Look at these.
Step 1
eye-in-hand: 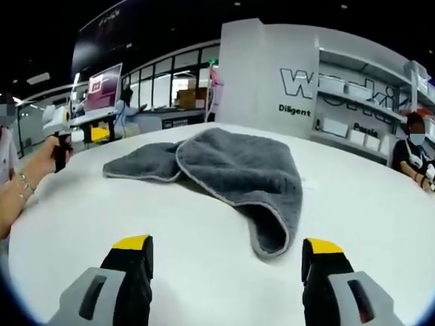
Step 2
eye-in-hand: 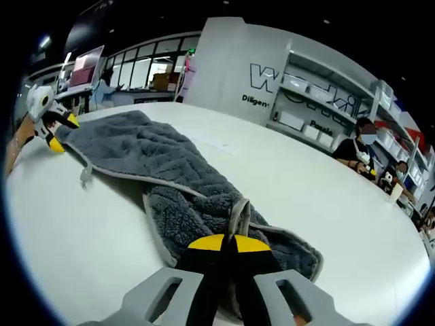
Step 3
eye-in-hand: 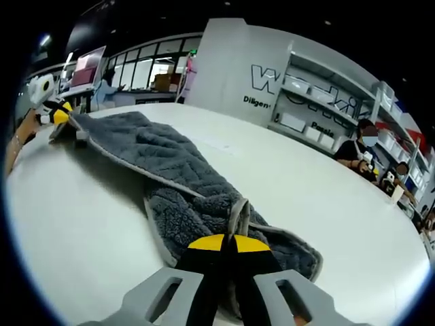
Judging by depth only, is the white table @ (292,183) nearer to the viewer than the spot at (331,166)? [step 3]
Yes

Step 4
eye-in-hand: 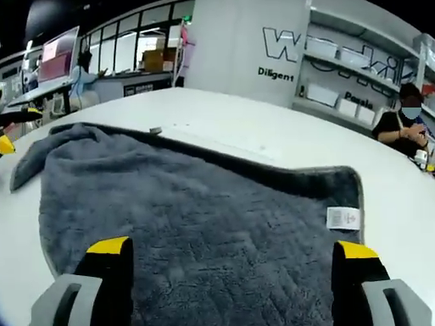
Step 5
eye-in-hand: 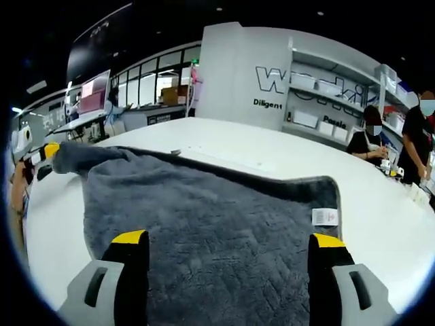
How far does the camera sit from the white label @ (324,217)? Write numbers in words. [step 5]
Nineteen centimetres

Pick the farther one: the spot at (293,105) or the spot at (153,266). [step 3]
The spot at (293,105)

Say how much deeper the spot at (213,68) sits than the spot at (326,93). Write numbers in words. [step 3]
Sixty-two centimetres

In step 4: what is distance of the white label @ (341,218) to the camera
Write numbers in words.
Nineteen centimetres

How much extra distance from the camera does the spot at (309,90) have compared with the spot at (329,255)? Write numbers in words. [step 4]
One hundred seventy-two centimetres

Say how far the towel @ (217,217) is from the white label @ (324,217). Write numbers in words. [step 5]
Eighteen centimetres

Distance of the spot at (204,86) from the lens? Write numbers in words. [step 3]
Two hundred thirty-eight centimetres

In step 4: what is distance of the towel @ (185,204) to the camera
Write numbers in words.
Twenty-one centimetres

